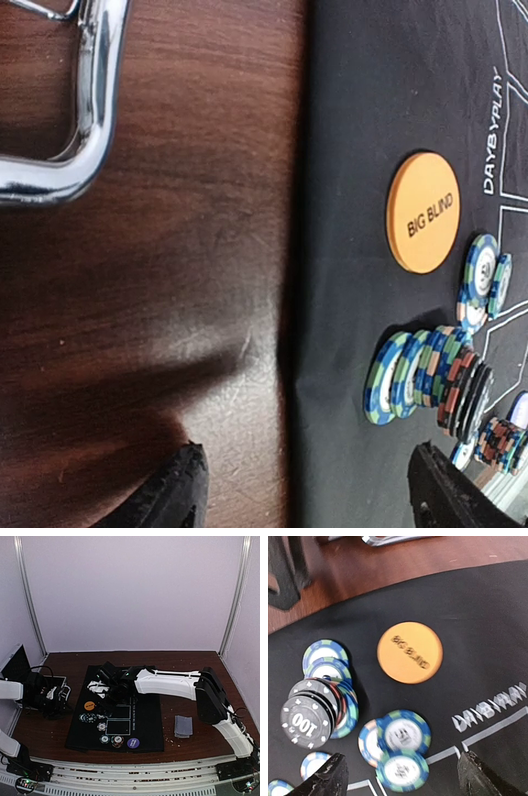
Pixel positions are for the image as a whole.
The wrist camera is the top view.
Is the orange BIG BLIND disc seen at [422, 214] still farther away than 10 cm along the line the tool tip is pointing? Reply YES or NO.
NO
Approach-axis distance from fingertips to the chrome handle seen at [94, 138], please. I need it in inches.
0.2 in
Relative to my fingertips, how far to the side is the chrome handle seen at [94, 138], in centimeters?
left by 4.4 cm
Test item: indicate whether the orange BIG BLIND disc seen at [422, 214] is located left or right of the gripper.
right
